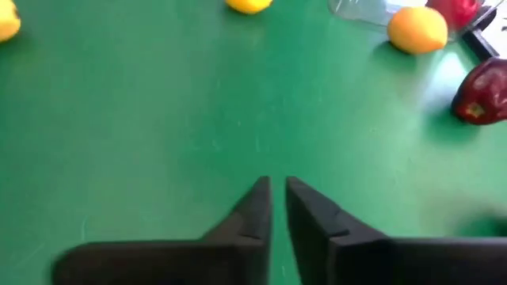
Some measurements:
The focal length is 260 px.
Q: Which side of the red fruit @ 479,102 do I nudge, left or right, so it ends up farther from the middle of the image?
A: left
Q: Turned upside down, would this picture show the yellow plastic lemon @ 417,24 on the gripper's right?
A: no
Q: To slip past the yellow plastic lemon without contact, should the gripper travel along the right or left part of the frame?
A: left
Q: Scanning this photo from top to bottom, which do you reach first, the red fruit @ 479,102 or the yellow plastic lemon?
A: the yellow plastic lemon
